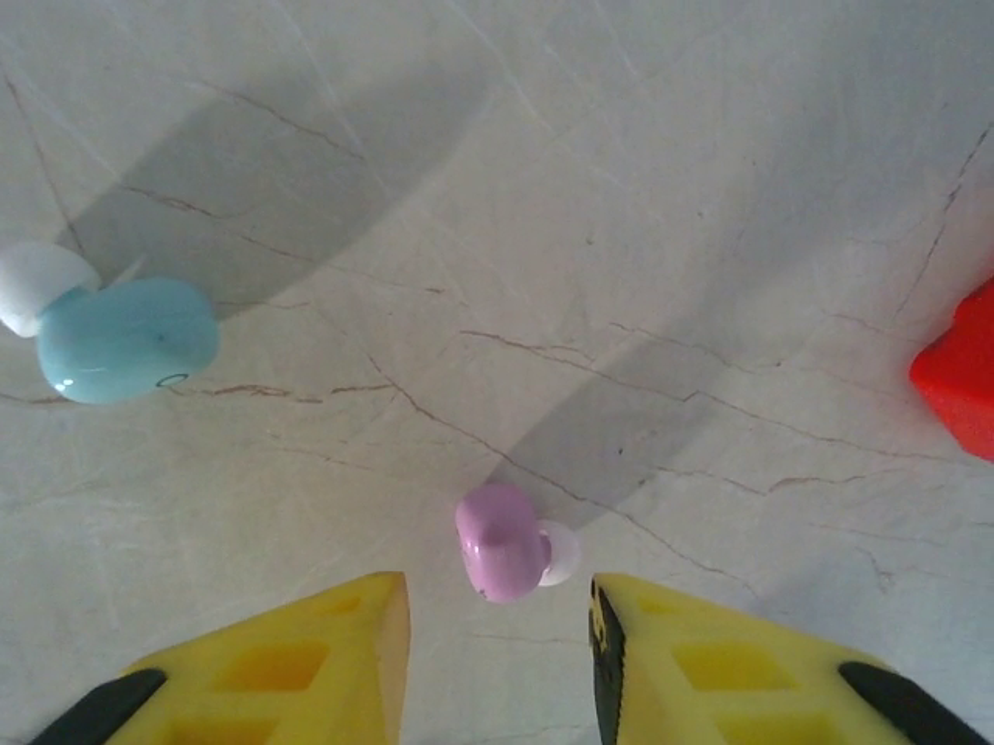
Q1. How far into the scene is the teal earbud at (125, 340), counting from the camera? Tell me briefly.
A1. Depth: 77 mm.

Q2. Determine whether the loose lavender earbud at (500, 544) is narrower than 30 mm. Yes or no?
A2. yes

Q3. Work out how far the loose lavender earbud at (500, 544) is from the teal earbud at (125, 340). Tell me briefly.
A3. Straight line: 66 mm.

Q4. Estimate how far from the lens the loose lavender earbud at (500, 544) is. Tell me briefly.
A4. It's 106 mm away.

